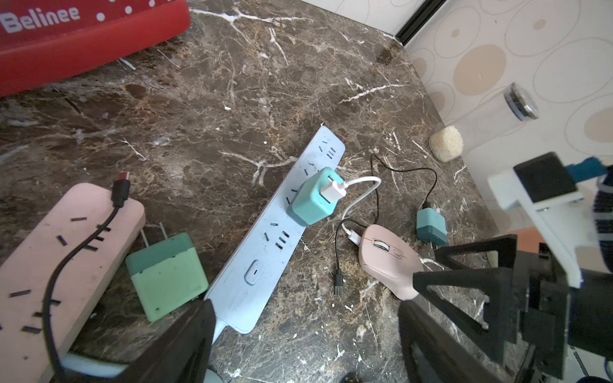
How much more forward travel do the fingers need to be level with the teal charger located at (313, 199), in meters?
0.093 meters
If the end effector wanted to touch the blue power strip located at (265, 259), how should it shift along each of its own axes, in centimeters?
3.3 centimeters to the left, 4.6 centimeters down and 8.0 centimeters forward
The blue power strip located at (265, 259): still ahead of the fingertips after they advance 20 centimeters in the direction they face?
no
